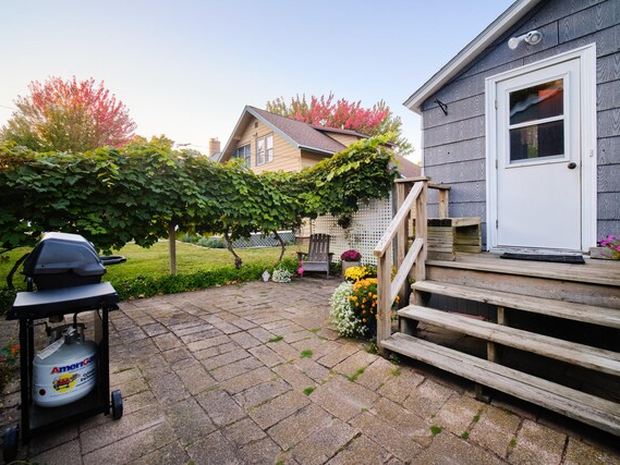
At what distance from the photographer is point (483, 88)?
357cm

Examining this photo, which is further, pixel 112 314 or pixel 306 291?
pixel 306 291

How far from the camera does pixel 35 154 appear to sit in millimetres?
3686

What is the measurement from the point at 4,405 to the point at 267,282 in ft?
12.9

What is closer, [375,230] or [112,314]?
[112,314]

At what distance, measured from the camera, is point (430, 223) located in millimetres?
3010

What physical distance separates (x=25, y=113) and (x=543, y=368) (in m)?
19.2

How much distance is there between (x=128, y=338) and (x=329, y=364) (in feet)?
6.90

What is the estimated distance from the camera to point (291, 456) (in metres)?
1.42

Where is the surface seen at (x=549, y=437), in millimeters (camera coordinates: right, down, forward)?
(1271, 1084, 1457)

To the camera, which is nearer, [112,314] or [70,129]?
[112,314]

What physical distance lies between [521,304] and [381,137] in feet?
12.0

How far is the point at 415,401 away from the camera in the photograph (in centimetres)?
182

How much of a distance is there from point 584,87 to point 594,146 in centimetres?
64

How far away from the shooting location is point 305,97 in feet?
72.5

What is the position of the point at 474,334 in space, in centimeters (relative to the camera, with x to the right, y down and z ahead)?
(119, 74, 200)

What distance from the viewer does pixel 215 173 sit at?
16.5 ft

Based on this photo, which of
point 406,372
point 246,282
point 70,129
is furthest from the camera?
point 70,129

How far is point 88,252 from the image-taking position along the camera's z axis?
172 centimetres

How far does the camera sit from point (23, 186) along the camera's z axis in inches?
138

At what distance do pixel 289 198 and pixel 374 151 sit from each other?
190 centimetres

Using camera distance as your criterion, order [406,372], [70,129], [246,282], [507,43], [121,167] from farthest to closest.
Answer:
[70,129]
[246,282]
[121,167]
[507,43]
[406,372]

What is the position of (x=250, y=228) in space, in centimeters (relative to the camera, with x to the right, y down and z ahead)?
(-121, -9, 587)
